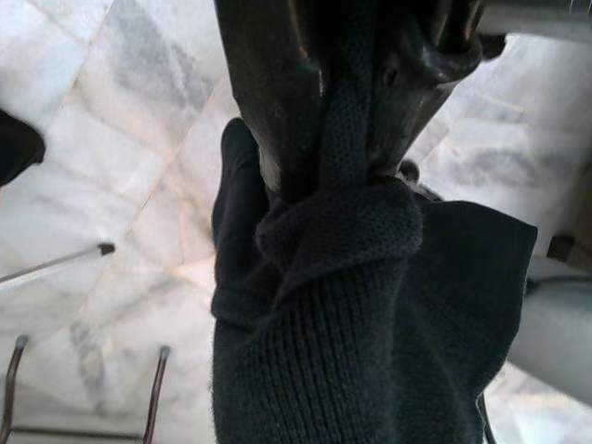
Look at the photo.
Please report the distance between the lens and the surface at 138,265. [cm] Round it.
The surface at 138,265 has a depth from the camera of 92cm.

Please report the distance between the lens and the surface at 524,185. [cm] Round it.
The surface at 524,185 has a depth from the camera of 85cm.

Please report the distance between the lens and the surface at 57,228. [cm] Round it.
The surface at 57,228 has a depth from the camera of 89cm.

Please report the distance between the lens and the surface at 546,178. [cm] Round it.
The surface at 546,178 has a depth from the camera of 85cm.

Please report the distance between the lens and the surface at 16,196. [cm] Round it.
The surface at 16,196 has a depth from the camera of 86cm.

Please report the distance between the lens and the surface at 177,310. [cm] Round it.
The surface at 177,310 has a depth from the camera of 98cm.

